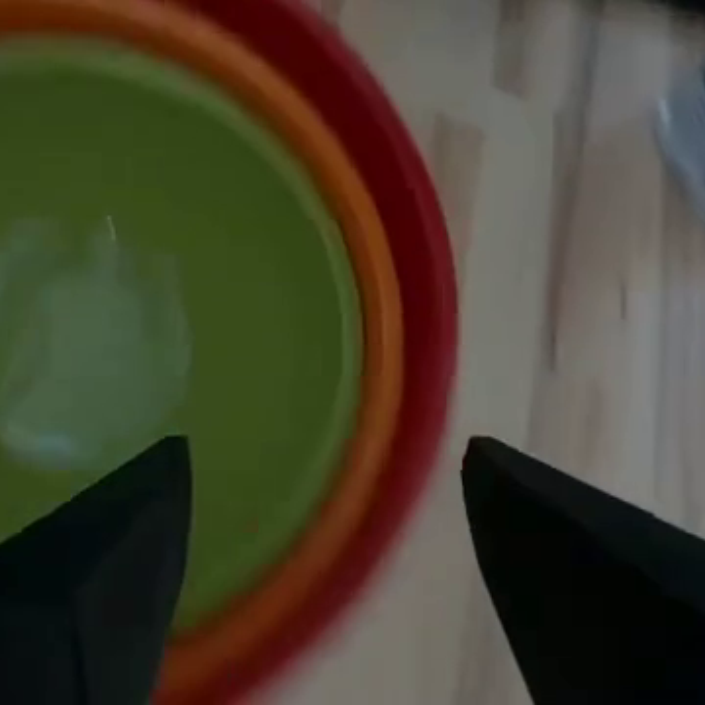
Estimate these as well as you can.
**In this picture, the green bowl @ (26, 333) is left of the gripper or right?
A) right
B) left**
B

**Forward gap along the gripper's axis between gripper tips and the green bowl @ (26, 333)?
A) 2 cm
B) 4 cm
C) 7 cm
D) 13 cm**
D

